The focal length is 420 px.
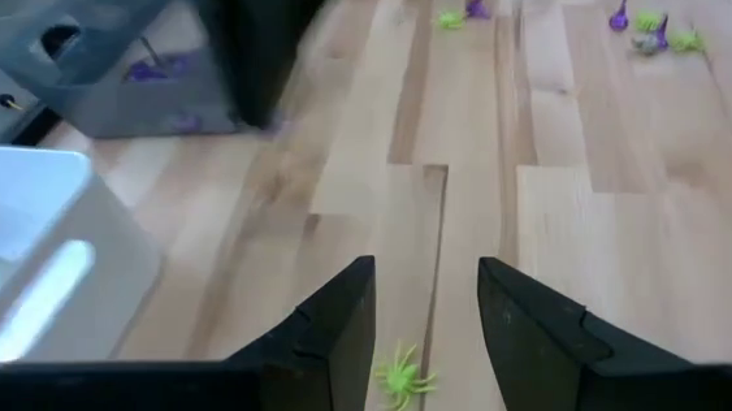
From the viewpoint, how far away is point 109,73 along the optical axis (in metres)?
0.420

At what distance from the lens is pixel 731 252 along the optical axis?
0.205 meters

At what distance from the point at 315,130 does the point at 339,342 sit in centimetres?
27.4

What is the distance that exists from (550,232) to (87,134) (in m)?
0.373

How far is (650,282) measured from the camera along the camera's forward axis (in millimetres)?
204

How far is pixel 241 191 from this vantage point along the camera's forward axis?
0.986 ft

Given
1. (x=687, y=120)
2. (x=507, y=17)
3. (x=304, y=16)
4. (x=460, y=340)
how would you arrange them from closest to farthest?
(x=304, y=16)
(x=460, y=340)
(x=687, y=120)
(x=507, y=17)

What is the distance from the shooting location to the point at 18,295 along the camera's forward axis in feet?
0.610

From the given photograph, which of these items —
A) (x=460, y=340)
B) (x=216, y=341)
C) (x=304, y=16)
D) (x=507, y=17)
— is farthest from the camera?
(x=507, y=17)

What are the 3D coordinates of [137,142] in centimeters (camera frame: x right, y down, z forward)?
(-19.0, -5.3, 35.9)

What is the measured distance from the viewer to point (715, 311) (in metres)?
0.190

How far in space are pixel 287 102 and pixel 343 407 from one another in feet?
1.030

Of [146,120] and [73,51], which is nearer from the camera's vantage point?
[146,120]

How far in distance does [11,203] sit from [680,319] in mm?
403

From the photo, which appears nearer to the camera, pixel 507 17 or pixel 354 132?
pixel 354 132

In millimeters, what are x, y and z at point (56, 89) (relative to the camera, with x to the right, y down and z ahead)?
(-232, -88, 326)

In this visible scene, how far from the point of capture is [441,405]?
0.192 metres

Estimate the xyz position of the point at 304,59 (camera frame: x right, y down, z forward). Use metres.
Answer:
(-0.056, -0.134, 0.388)

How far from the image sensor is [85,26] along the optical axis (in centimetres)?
39.8

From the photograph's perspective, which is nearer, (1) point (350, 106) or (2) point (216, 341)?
(2) point (216, 341)

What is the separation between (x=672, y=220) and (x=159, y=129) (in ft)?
1.202

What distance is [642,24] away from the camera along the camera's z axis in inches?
12.75

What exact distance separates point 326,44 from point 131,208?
21.9 cm
